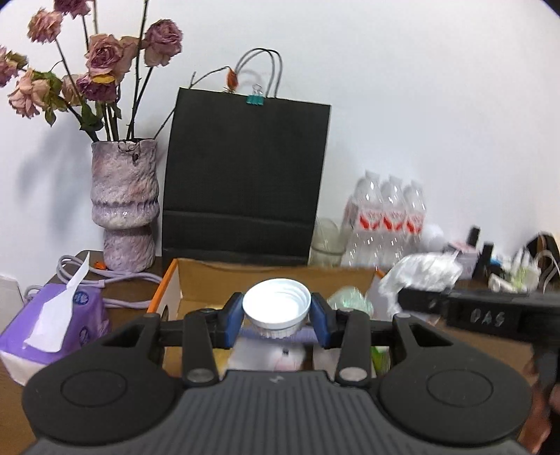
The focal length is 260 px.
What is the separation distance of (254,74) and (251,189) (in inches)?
9.73

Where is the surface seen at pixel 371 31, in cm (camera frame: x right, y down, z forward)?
(21.3, -46.6, 43.4)

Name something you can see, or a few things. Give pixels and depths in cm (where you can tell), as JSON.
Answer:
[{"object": "black paper bag", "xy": [245, 179], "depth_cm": 40.9}, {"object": "open cardboard box", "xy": [217, 284], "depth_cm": 38.6}, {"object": "white ribbed plastic cap", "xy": [277, 308], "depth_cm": 13.7}, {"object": "purple tissue pack", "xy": [53, 322]}]

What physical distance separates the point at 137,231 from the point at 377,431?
470 mm

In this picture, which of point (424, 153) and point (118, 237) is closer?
point (118, 237)

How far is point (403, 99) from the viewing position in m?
0.499

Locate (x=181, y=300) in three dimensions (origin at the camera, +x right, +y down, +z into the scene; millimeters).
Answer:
(-151, 104, 382)

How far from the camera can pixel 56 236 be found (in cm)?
48.1

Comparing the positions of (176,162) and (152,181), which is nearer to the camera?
(176,162)

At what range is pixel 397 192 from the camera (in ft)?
1.756

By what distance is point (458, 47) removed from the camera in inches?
17.97

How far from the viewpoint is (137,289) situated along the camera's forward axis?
1.274 ft

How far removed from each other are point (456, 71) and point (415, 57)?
0.503ft

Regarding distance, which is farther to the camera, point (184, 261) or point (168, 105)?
point (168, 105)

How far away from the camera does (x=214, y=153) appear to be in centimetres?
38.9

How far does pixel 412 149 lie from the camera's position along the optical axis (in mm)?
544

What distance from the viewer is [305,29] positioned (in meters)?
0.422

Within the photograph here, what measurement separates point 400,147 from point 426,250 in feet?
0.836
